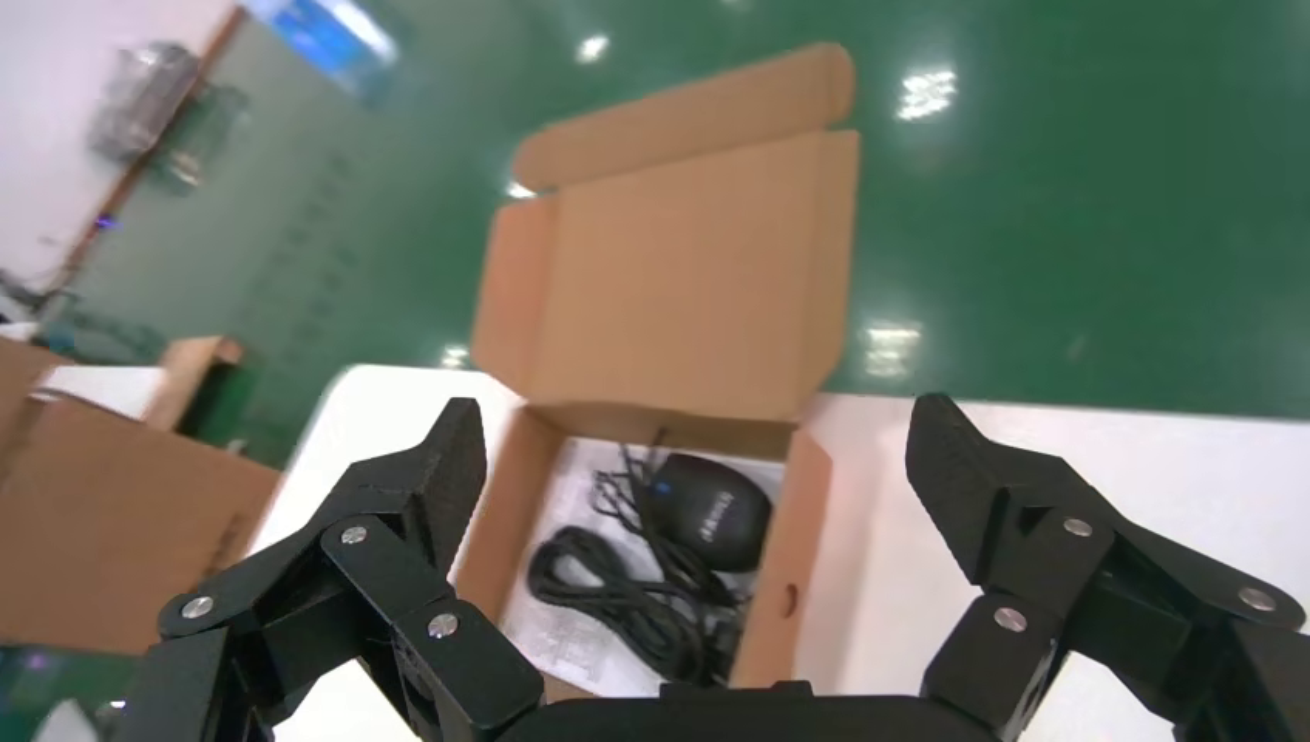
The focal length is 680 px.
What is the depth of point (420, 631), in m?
0.080
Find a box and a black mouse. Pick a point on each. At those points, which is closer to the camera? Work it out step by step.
Box: pixel (661, 323), depth ≈ 43.1 cm
Black mouse: pixel (711, 509), depth ≈ 37.6 cm
Depths: 37.6 < 43.1
Answer: black mouse
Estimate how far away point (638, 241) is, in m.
0.468
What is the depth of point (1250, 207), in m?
0.312
